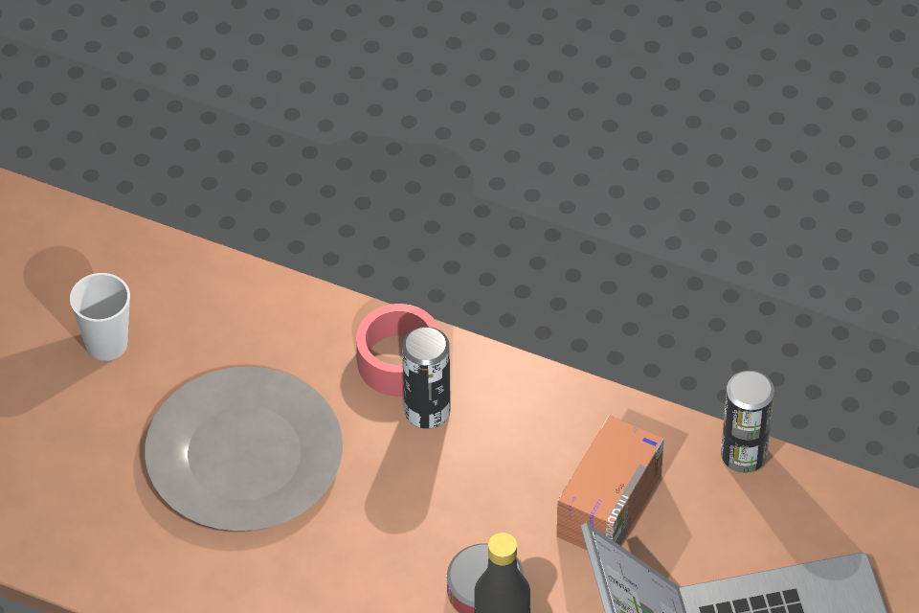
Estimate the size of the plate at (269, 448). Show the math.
True size ≈ 22.3 cm
Edge pixels: (145, 448), (342, 448)
Size in pixels = 342 − 145 = 197 px
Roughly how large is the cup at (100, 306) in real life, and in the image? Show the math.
True size ≈ 10.2 cm
Edge pixels: (100, 273), (100, 359)
Size in pixels = 359 − 273 = 86 px
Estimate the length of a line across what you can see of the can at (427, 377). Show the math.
True size ≈ 5.2 cm
Edge pixels: (403, 378), (449, 377)
Size in pixels = √((449 − 403)² + (378 − 377)²) = 46 px
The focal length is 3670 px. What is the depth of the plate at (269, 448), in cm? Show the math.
Depth = focal length × true size ÷ size in pixels = 3670 × 22.3 ÷ 197 = 415.4 cm
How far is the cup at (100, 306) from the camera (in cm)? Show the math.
Depth = focal length × true size ÷ size in pixels = 3670 × 10.2 ÷ 86 = 435.3 cm
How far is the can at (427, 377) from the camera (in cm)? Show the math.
Depth = focal length × true size ÷ size in pixels = 3670 × 5.2 ÷ 46 = 414.9 cm
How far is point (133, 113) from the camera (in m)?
5.63
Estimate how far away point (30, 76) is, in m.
5.68
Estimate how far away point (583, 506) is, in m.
4.04
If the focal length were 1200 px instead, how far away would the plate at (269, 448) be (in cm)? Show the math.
Depth = focal length × true size ÷ size in pixels = 1200 × 22.3 ÷ 197 = 135.8 cm
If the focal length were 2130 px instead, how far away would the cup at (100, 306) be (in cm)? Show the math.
Depth = focal length × true size ÷ size in pixels = 2130 × 10.2 ÷ 86 = 252.6 cm
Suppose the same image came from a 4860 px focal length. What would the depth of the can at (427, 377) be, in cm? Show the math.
Depth = focal length × true size ÷ size in pixels = 4860 × 5.2 ÷ 46 = 549.4 cm
